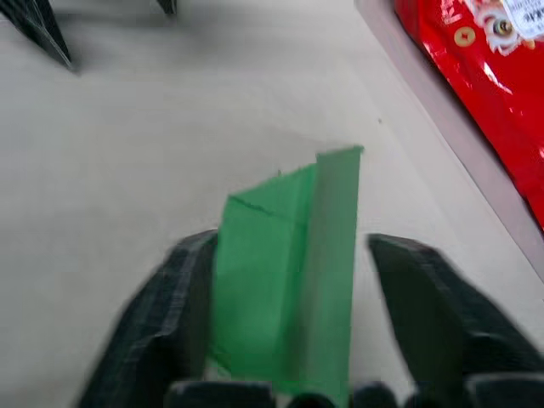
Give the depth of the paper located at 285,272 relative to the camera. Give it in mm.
Maybe 117 mm.

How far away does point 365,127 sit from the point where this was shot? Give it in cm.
Its depth is about 18.7 cm.

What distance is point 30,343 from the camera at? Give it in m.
That's 0.094 m.

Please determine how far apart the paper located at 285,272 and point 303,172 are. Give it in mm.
Approximately 42 mm.

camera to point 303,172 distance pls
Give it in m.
Maybe 0.135 m.

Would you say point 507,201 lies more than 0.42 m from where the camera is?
no

